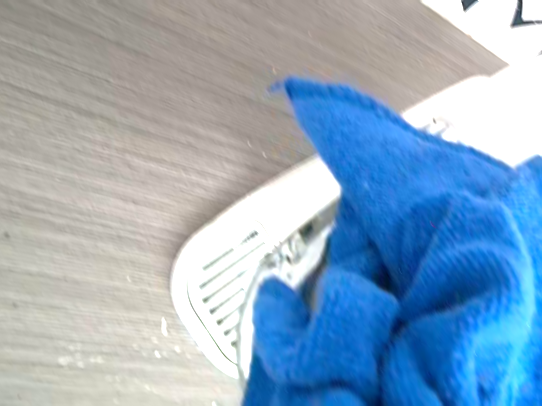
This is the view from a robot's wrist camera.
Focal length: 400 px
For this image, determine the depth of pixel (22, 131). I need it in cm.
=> 30.9 centimetres
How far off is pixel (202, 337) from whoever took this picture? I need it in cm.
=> 29.6 centimetres
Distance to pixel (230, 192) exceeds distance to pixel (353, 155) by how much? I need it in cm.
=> 24.1 centimetres
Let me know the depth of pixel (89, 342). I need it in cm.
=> 29.9 centimetres
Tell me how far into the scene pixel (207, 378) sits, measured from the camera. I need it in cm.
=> 31.5 centimetres
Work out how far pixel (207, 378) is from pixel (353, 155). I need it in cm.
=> 26.0 centimetres
